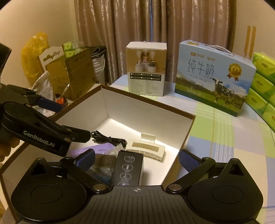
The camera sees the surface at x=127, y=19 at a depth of 105.5 centimetres.
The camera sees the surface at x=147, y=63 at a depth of 39.2 centimetres.
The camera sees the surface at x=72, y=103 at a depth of 26.6 centimetres.
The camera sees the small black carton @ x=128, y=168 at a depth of 19.2 centimetres.
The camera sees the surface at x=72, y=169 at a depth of 7.2 centimetres.
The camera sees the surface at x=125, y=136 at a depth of 34.0 centimetres.
